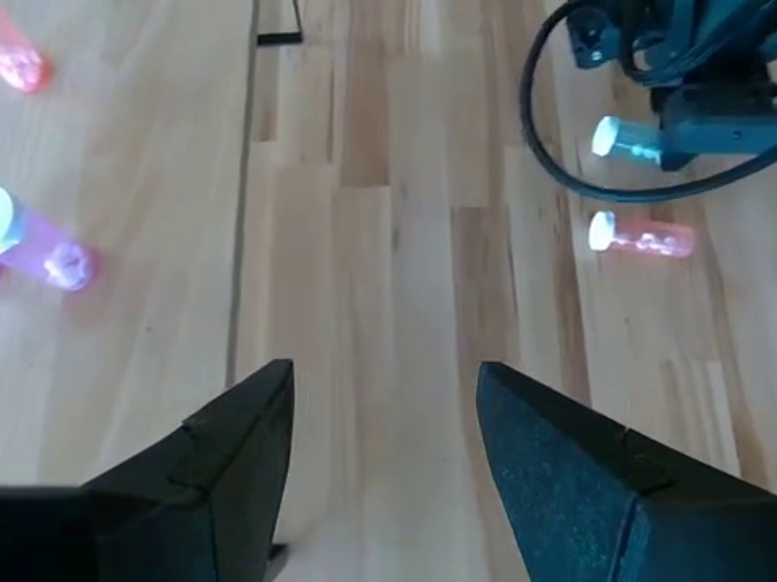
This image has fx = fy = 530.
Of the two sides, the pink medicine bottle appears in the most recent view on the left.
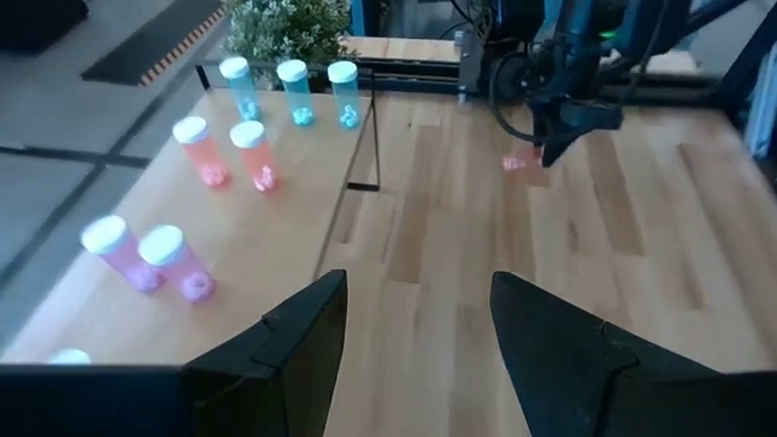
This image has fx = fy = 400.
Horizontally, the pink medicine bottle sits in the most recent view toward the left.
